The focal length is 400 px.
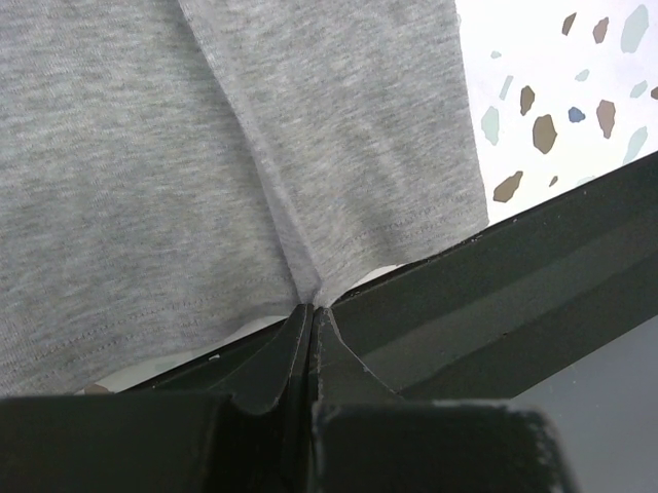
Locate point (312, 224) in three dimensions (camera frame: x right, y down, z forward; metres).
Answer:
(-0.009, -0.010, 0.158)

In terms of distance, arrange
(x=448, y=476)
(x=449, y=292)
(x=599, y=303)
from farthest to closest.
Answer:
(x=599, y=303), (x=449, y=292), (x=448, y=476)

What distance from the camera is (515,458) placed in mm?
30

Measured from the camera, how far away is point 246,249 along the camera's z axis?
0.502 ft

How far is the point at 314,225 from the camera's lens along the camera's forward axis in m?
0.158

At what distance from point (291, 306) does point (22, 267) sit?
3.67 inches

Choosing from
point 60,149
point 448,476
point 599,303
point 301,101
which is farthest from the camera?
point 599,303

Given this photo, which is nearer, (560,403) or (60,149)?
(60,149)

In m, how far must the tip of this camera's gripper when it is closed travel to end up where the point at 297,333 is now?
0.034

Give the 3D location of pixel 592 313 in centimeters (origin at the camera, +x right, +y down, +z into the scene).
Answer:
(15.6, 3.9, 24.1)

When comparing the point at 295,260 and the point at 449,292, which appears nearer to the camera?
the point at 295,260

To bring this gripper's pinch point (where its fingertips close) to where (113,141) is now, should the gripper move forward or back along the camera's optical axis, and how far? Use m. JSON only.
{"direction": "back", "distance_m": 0.021}

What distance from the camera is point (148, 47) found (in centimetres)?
12.3

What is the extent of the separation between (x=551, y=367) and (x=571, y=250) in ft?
0.245

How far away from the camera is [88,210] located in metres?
0.130

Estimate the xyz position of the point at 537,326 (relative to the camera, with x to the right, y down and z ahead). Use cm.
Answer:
(11.5, 4.4, 22.7)

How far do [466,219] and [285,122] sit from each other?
0.092 meters

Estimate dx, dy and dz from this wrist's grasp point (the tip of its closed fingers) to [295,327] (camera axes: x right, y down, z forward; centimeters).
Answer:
(-0.4, -0.1, -2.8)

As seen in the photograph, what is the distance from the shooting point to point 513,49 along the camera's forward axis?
17.2cm

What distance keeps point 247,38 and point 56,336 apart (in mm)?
121

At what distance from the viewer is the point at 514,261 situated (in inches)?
8.20

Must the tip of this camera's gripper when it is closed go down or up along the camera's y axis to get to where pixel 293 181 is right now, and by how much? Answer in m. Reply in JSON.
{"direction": "up", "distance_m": 0.050}

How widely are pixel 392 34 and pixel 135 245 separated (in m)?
0.120

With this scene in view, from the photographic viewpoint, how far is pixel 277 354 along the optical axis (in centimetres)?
9.7

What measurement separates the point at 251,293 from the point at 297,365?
7.3cm

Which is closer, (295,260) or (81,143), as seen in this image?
(81,143)

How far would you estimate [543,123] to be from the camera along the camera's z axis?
0.190m
